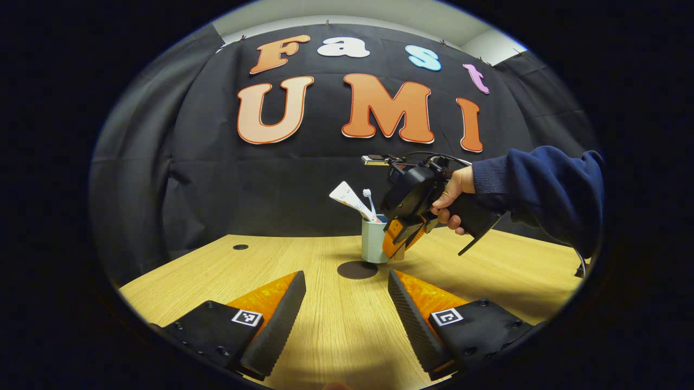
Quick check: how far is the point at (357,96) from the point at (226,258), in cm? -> 72.5 cm
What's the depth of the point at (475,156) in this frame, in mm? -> 623 mm
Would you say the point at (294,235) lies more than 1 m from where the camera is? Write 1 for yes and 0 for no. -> 0
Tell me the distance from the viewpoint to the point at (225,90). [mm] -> 437 mm
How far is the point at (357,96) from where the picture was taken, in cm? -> 50.8 cm
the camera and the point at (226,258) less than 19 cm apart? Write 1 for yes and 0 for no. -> 0
